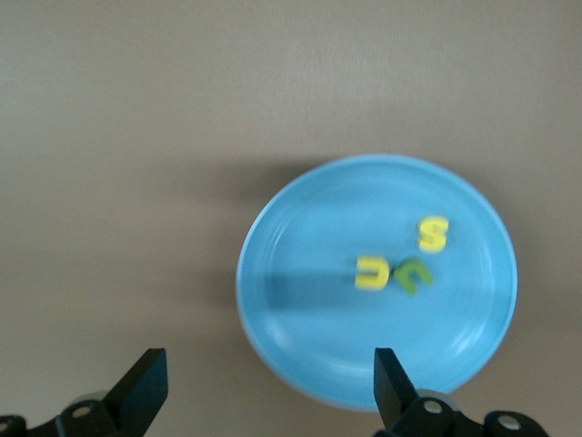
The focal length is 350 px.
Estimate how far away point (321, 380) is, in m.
0.282
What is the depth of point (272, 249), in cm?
26.4
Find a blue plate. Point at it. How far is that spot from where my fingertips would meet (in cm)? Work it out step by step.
Where the fingertips would meet: at (271, 355), depth ≈ 16.4 cm
Blue plate: at (316, 309), depth ≈ 27.8 cm
Ahead = object depth − fingertip depth = 27.8 − 16.4 = 11.4 cm
Right of the fingertips ≈ 2.8 cm
Down from the fingertips ≈ 0.6 cm
Distance = √(ahead² + right² + down²) = √(11.4² + 2.8² + 0.6²) = 11.8 cm
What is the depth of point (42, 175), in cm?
27.7
